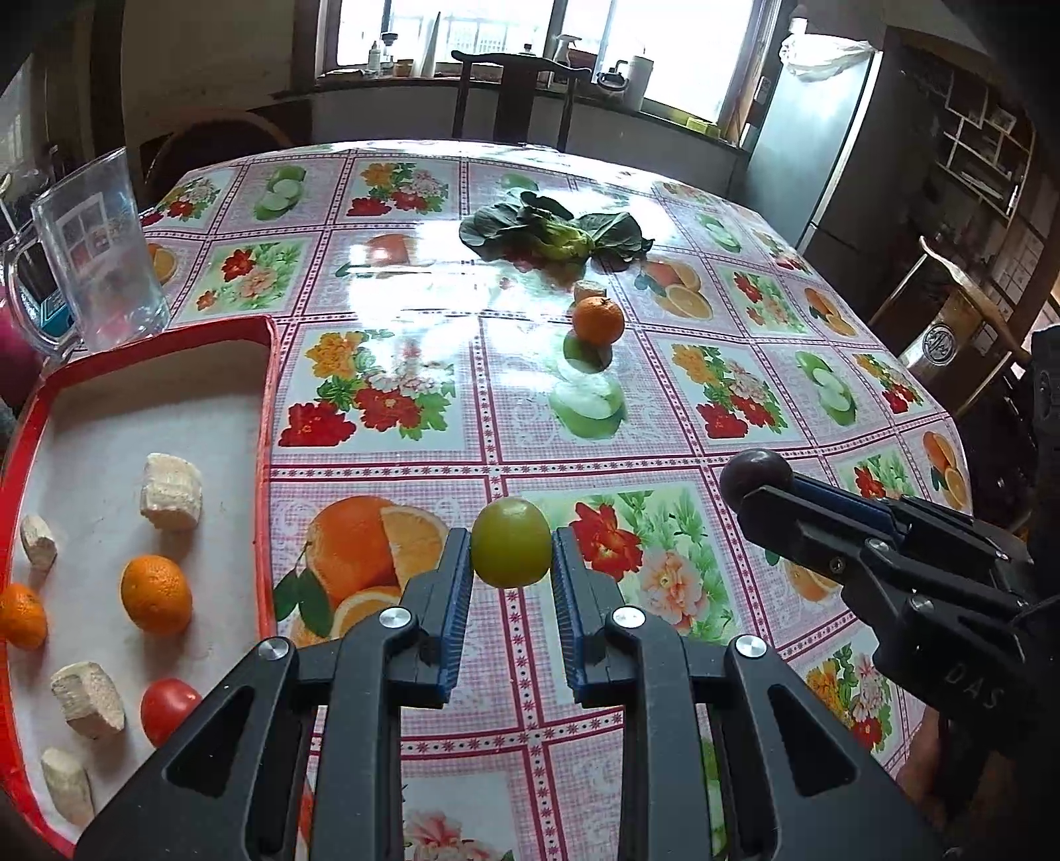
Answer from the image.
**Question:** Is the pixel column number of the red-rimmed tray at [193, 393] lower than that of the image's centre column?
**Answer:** yes

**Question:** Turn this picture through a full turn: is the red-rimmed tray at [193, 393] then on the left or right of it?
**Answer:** left

